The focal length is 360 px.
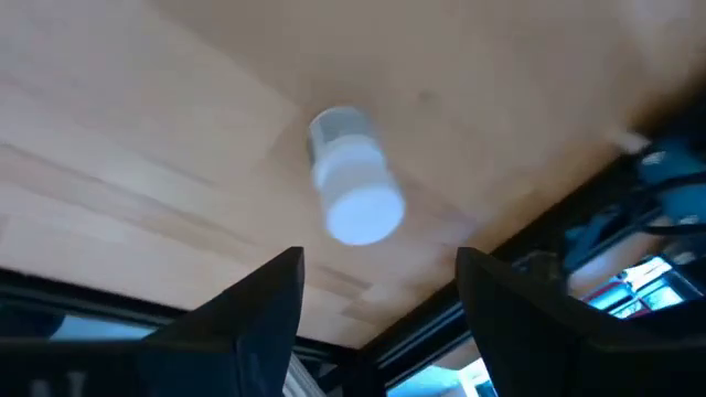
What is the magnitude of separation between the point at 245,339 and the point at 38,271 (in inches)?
9.41

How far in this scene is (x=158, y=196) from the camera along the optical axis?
200 mm

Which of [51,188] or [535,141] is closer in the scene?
[51,188]

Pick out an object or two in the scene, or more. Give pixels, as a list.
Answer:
- bottle (353,190)

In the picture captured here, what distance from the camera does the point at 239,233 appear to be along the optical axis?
9.02 inches

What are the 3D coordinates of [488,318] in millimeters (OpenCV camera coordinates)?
(34, 30, 87)

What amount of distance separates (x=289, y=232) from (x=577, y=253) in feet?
0.715

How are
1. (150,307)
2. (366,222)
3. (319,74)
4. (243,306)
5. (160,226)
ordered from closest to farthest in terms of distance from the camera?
1. (243,306)
2. (366,222)
3. (319,74)
4. (160,226)
5. (150,307)

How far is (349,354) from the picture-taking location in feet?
1.193

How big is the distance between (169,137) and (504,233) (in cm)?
24.0

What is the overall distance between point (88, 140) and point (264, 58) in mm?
95

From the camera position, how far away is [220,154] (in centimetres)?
18.9

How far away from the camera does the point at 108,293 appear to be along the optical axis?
0.246 metres

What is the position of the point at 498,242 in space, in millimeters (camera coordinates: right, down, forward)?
(119, 35, 283)

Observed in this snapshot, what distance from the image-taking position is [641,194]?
241 millimetres

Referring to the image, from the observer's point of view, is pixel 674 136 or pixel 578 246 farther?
pixel 578 246

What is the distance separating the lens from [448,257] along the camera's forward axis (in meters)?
0.285

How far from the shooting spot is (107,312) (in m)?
0.244
